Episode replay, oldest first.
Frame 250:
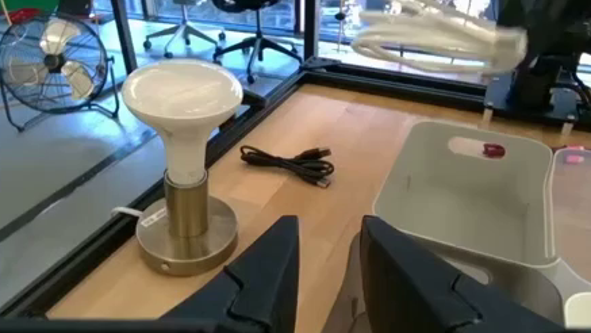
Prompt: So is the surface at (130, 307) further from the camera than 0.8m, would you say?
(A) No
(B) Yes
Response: A

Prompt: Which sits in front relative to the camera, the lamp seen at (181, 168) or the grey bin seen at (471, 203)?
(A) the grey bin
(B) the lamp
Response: B

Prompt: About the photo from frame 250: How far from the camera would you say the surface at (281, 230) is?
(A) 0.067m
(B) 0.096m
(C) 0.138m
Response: B

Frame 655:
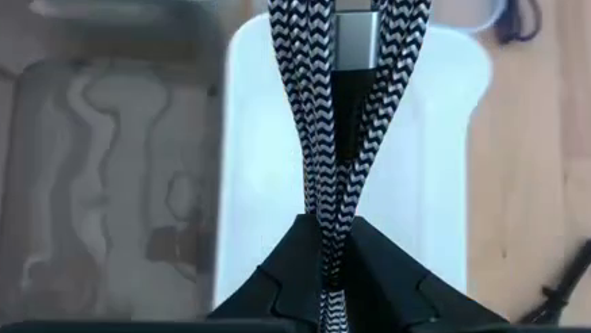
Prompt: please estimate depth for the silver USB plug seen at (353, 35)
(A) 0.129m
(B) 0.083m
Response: B

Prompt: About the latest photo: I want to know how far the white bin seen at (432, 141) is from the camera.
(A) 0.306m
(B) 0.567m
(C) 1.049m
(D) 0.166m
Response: A

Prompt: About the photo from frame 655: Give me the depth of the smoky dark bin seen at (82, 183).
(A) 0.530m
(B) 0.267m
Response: B

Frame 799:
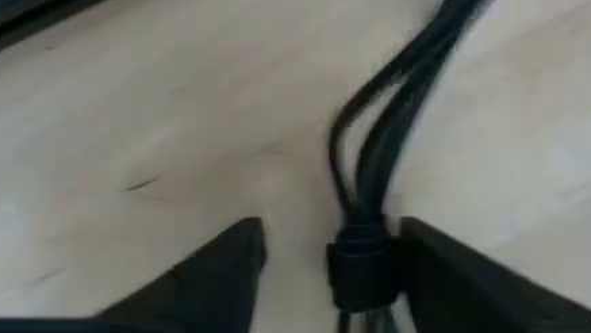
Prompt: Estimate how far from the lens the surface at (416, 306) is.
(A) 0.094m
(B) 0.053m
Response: A

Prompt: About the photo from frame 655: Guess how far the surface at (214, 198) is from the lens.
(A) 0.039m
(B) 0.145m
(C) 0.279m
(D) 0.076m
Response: C

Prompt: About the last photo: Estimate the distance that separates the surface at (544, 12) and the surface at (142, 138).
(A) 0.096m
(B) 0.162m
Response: A

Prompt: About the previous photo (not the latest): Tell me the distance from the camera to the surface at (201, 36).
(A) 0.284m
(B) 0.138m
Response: A

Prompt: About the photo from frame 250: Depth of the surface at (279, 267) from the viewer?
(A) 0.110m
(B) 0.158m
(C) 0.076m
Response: C

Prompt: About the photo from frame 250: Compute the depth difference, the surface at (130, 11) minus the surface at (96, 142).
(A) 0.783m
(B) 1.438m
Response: B

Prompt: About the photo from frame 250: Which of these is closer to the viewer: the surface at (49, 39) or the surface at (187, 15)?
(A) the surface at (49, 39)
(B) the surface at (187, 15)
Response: A

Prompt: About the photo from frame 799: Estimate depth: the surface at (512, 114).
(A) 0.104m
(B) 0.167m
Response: A

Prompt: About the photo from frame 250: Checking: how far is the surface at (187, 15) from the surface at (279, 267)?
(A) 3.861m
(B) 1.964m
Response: A

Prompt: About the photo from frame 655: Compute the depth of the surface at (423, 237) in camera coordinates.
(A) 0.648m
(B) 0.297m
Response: B

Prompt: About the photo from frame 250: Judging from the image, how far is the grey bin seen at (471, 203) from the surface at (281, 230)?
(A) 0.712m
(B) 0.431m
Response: B

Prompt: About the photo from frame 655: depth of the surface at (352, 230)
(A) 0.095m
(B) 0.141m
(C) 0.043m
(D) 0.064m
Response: A

